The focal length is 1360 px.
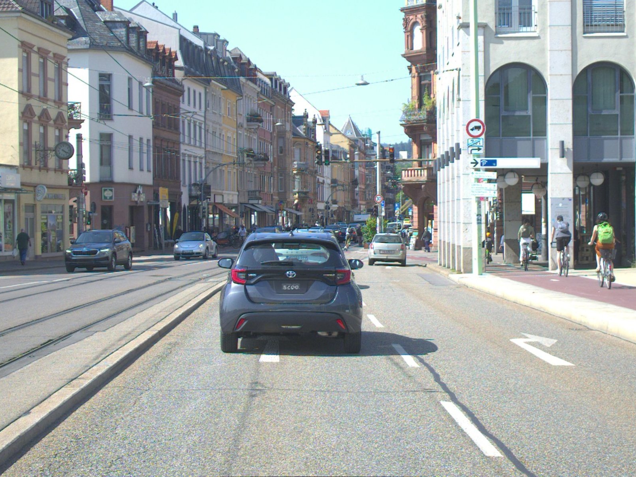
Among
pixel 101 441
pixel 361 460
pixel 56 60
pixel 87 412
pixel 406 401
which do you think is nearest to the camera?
pixel 361 460

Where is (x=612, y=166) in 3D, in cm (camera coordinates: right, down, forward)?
(1083, -263, 5014)

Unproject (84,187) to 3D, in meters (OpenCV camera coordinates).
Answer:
(-12.76, -2.77, 74.20)

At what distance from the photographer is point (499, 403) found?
1222 centimetres

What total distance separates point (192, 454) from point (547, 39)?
3685cm

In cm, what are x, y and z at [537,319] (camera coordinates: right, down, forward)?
(373, 137, 2313)

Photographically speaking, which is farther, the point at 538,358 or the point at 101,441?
the point at 538,358

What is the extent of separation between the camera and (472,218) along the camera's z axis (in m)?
47.3

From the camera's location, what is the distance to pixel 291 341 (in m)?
16.0

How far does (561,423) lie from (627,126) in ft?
114

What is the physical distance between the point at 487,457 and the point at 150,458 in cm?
230

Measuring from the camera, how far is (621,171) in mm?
53379

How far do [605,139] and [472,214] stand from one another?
18.0 feet

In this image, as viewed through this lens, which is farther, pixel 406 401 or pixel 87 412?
pixel 406 401

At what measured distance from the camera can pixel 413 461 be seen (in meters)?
9.24

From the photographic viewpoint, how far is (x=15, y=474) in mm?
8432

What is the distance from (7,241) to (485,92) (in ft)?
99.0

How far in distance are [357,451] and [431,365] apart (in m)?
6.04

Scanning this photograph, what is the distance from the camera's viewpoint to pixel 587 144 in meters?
44.5

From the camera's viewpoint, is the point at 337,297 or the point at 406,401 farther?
the point at 337,297

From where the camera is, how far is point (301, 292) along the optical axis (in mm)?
16175

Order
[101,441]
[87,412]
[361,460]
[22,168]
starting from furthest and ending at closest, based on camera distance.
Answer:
1. [22,168]
2. [87,412]
3. [101,441]
4. [361,460]

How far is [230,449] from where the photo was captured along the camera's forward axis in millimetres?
9363
